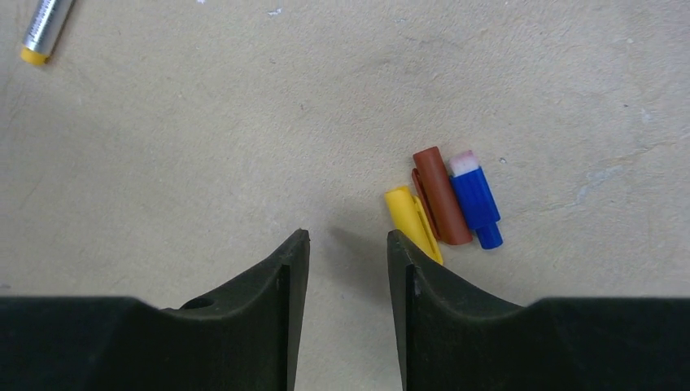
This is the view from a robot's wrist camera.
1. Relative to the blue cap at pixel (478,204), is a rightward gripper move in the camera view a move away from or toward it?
toward
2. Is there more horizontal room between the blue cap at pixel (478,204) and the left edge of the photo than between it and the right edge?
yes
